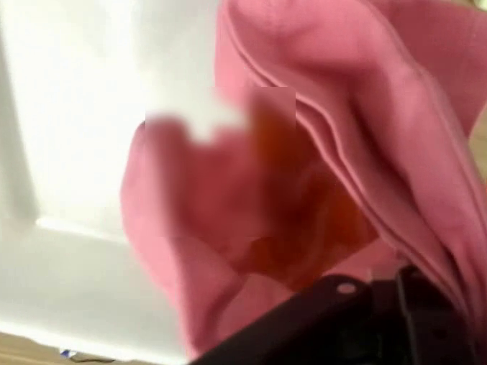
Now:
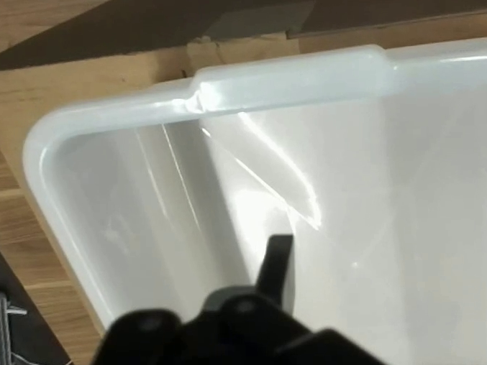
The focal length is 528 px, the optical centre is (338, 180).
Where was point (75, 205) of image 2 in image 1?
out of view
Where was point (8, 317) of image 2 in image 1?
out of view
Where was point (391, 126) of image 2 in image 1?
out of view
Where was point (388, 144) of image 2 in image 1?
out of view
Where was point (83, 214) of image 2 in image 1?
out of view
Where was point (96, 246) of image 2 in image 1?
out of view
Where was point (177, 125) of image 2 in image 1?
out of view
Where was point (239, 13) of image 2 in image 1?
out of view
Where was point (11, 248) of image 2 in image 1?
out of view
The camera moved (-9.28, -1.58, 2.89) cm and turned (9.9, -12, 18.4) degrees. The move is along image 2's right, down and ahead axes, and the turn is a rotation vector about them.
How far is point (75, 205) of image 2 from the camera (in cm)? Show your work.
Same point in image 1: out of view, so can't triangulate
Depth: about 26.2 cm
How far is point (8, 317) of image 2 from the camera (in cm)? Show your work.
Same point in image 1: out of view, so can't triangulate
Depth: about 213.5 cm
